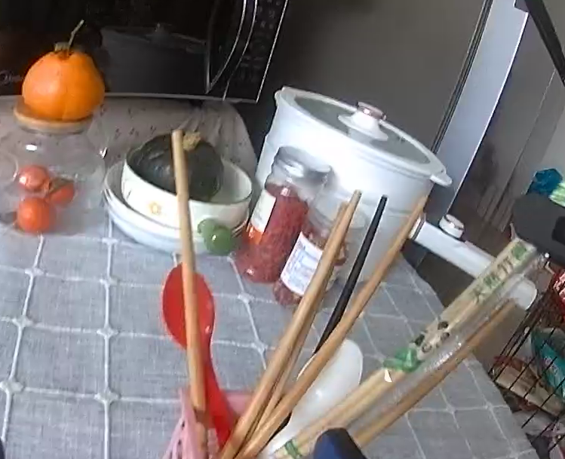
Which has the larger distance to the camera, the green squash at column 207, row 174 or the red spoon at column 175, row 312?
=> the green squash
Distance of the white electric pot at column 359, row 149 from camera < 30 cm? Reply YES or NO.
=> NO
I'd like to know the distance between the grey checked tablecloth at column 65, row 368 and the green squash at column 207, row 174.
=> 26.4 cm
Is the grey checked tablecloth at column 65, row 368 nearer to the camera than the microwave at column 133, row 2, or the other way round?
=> the grey checked tablecloth
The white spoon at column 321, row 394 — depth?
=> 23.4 cm
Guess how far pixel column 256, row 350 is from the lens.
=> 42.2 cm
